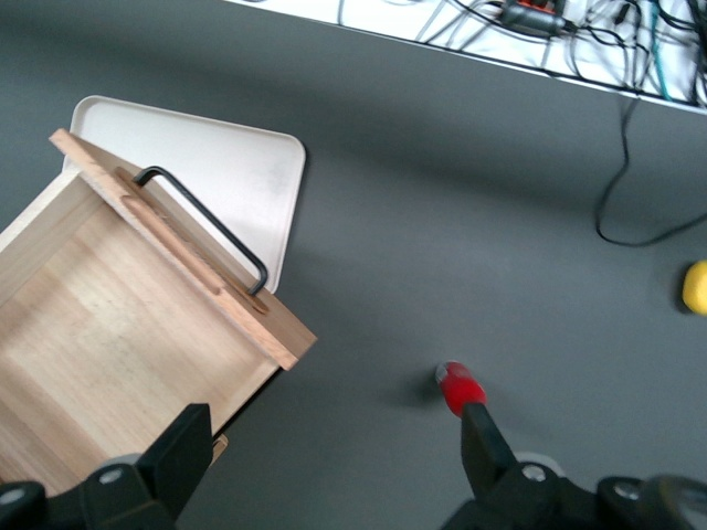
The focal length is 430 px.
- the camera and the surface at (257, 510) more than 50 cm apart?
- yes
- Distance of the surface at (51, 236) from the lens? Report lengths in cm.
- ~44.9 cm
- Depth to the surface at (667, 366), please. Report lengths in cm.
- ~66.4 cm
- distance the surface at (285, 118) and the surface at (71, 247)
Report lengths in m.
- ~0.357 m
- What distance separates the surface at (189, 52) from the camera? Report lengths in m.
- ~0.675 m
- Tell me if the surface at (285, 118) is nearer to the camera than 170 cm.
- yes
